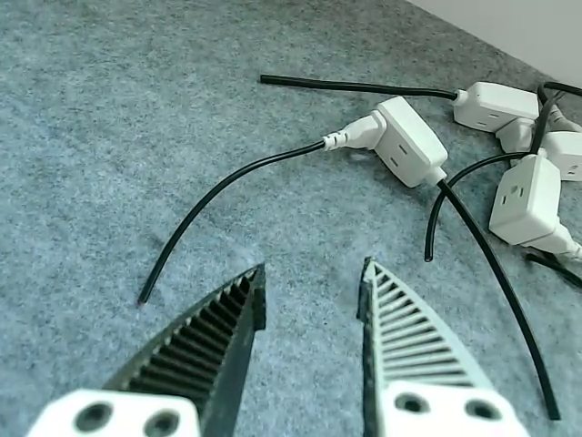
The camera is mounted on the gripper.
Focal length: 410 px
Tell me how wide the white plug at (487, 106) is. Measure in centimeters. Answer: Somewhere near 3.1 centimeters.
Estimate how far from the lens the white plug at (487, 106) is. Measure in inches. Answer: About 10.6 inches from the camera.
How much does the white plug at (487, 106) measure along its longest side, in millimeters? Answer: Roughly 54 millimeters.
